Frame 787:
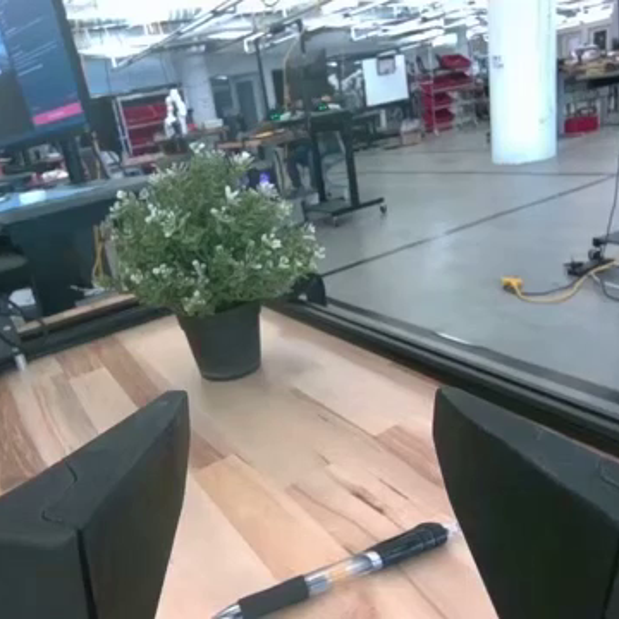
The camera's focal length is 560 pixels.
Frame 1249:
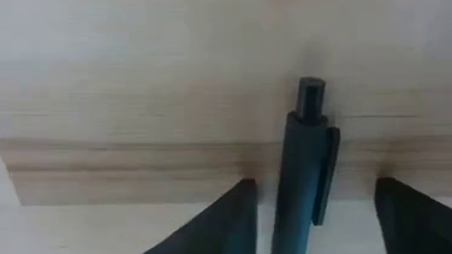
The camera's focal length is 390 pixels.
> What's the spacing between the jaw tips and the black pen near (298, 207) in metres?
0.016 m
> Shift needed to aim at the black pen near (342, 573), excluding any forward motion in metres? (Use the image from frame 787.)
right: 0.036 m; down: 0.183 m
